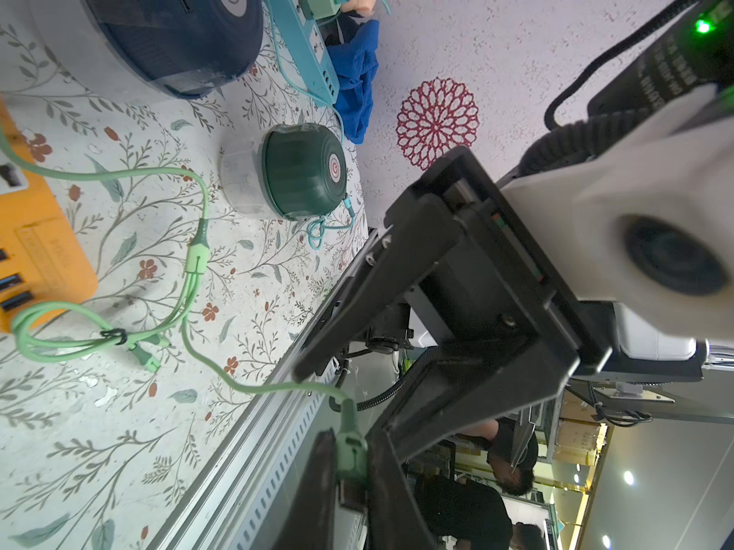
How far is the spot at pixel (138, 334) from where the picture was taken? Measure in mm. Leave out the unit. 226
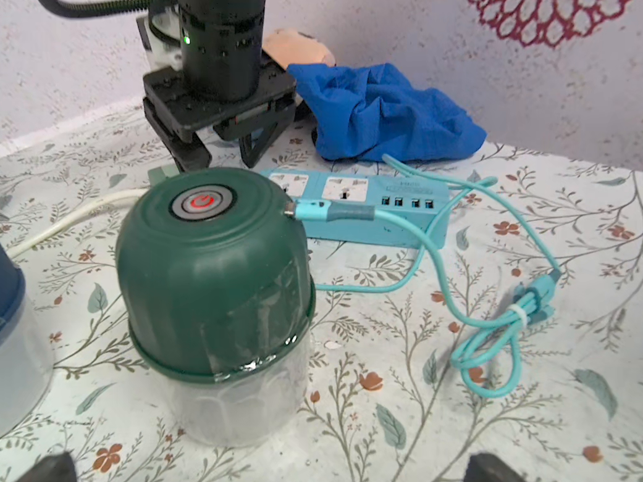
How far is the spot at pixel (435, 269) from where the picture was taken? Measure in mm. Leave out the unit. 310
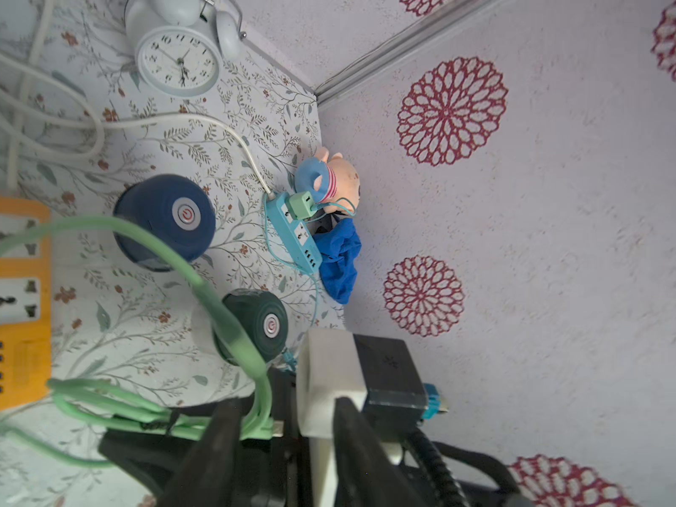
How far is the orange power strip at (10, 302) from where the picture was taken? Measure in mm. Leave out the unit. 187
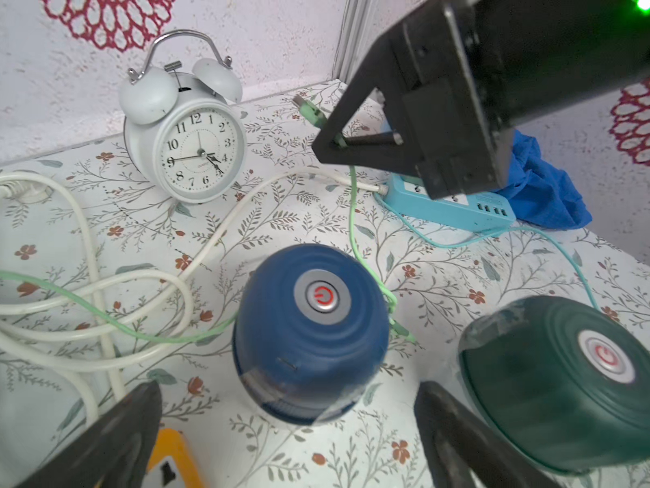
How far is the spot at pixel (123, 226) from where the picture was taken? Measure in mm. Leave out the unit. 263
